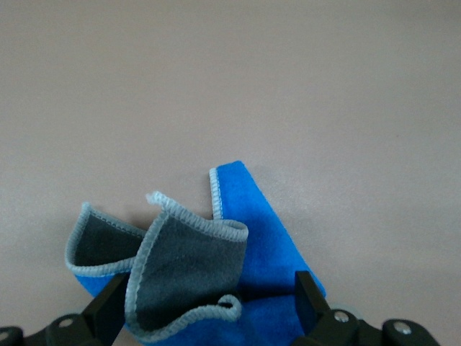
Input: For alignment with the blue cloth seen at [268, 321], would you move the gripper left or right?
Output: right
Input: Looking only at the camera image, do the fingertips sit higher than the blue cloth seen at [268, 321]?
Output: yes
